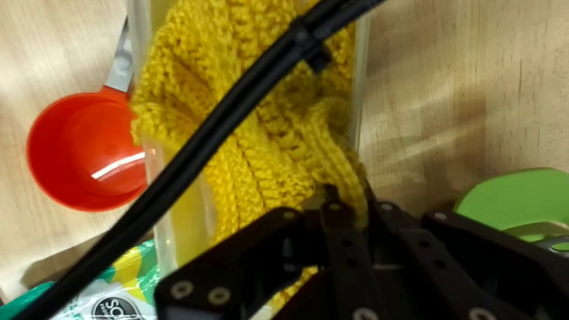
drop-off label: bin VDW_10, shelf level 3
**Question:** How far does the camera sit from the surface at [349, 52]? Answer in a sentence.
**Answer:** Measured from the camera, the surface at [349, 52] is 6.8 in away.

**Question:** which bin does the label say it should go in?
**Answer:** bin VDW_10

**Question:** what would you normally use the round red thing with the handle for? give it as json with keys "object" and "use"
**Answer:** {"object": "red measuring cup", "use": "scooping and measuring ingredients"}

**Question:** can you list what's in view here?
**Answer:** there's a red measuring cup, a yellow knitted cloth in a translucent container, a green object, a colourful packet, a black cable and a black gripper on a wooden surface.

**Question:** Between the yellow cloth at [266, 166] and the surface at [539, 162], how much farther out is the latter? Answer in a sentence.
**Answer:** The additional distance from the camera to the surface at [539, 162], beyond the yellow cloth at [266, 166], is 4.1 in.

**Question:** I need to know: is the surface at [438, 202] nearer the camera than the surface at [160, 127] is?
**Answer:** No.

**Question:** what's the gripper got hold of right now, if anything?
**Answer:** it's pinching part of a yellow knitted cloth.

